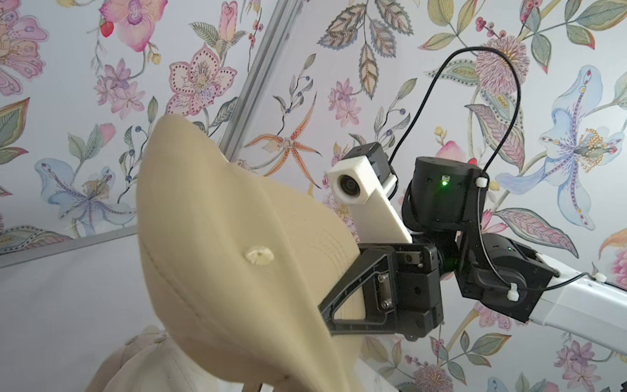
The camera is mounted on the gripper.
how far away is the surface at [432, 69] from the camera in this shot about 69.6 centimetres
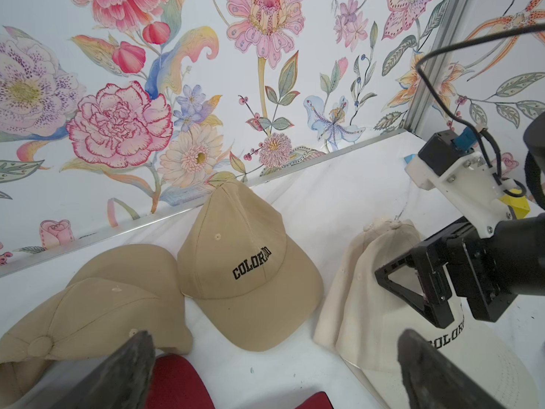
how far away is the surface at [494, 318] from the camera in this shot about 19.0 centimetres
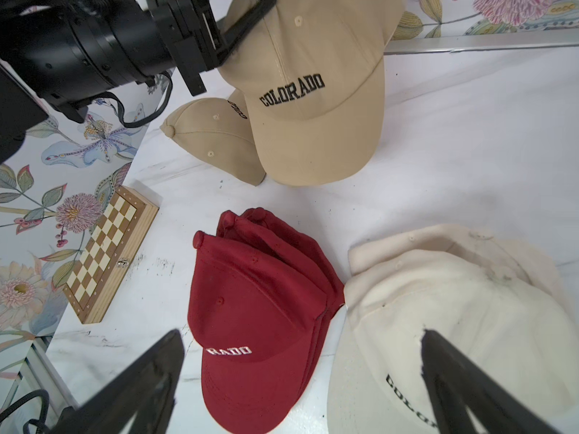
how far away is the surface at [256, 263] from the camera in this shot about 23.7 centimetres
